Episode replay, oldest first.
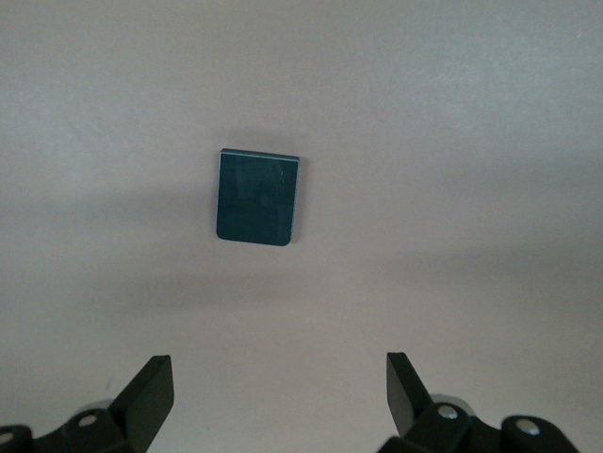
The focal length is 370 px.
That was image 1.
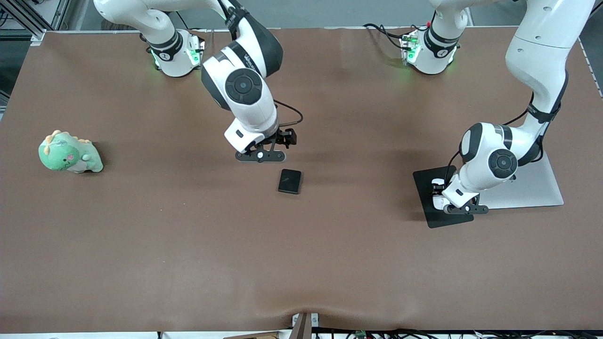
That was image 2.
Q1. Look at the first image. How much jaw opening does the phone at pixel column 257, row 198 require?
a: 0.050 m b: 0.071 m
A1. b

